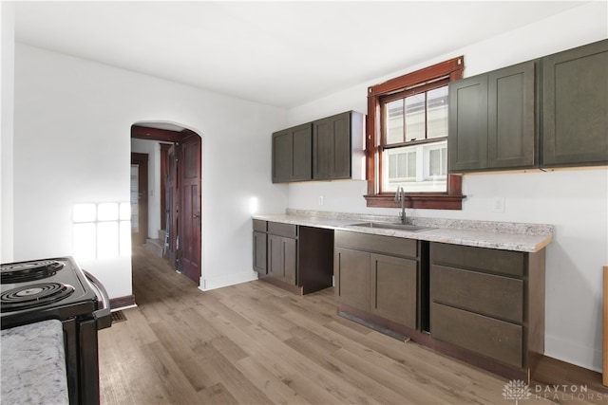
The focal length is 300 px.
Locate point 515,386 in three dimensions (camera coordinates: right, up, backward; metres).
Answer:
(1.38, -1.20, -1.97)

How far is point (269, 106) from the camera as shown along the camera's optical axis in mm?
4613

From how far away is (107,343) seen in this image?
252cm

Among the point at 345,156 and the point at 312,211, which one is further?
the point at 312,211

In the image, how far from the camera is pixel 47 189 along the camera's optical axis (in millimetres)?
2863

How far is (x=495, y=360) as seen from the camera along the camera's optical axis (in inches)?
81.9

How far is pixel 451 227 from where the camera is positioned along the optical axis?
9.36ft

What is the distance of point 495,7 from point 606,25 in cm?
74

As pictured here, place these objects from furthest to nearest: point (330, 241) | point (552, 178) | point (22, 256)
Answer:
1. point (330, 241)
2. point (22, 256)
3. point (552, 178)

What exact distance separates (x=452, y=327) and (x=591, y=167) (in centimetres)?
142

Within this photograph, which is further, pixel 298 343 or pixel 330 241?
pixel 330 241

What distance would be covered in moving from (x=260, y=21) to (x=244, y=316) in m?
2.70

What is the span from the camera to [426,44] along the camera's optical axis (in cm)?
273

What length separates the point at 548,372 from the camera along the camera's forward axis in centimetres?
214

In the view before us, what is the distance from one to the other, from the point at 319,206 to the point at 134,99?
8.53ft

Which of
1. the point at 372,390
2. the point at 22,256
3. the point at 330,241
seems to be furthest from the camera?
the point at 330,241

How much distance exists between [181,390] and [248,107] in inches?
139

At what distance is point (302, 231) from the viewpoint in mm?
3643

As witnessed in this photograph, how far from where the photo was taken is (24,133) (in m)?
2.74

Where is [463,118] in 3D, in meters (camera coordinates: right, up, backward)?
(1.31, 0.69, -2.47)

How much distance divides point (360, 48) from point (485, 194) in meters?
1.76

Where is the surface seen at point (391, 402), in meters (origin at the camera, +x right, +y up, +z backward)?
(0.53, -1.21, -1.82)

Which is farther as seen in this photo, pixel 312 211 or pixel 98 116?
pixel 312 211
